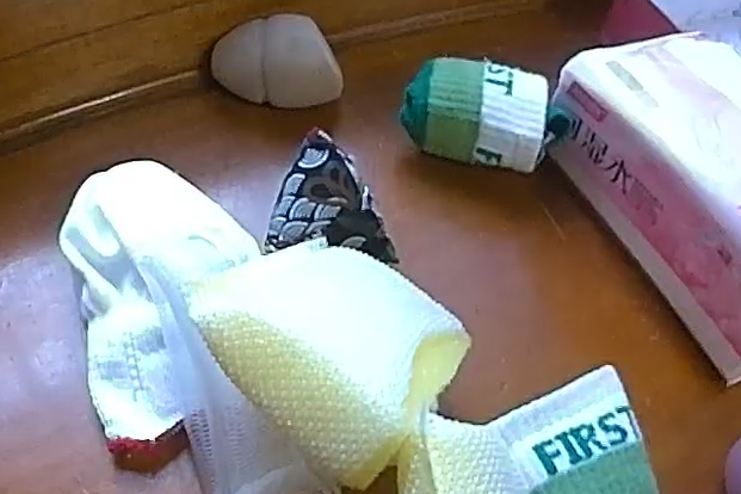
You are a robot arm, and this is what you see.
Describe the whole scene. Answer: Several small household items sit on a shiny brown wooden surface. White, pale yellow and green fabric items lie towards the front, with a dark patterned triangular item just behind them. A beige rounded object sits near the back, and a pink and white package is on the right.
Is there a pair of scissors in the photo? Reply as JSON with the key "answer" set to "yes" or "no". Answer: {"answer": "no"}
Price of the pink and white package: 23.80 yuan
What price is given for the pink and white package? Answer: The price given is 23.80 yuan.
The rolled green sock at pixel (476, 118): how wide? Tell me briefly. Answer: Approximately 58mm.
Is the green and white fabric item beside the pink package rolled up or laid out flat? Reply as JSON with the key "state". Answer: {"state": "rolled up"}
